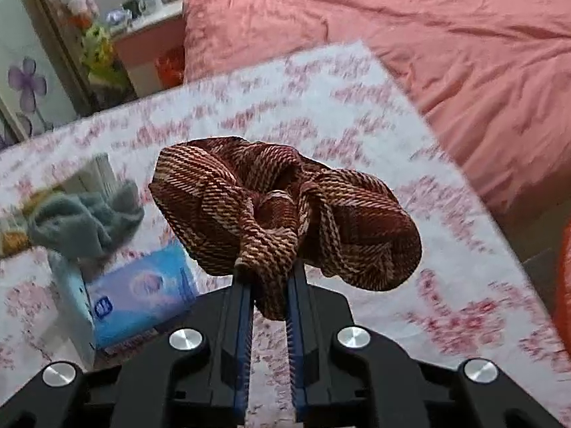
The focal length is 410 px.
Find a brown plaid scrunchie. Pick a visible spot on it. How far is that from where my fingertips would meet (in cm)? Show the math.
Where the fingertips would meet: pixel (274, 271), depth: about 12.9 cm
Brown plaid scrunchie: pixel (254, 207), depth: about 12.8 cm
Ahead = object depth - fingertip depth = 12.8 - 12.9 = -0.1 cm
Right of the fingertips: about -0.6 cm
Down from the fingertips: about -2.1 cm
Straight-line distance = sqrt(ahead^2 + right^2 + down^2) = sqrt((-0.1)^2 + (-0.6)^2 + (-2.1)^2) = 2.2 cm
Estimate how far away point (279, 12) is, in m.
1.41
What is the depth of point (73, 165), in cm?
40.6
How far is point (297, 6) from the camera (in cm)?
144.3
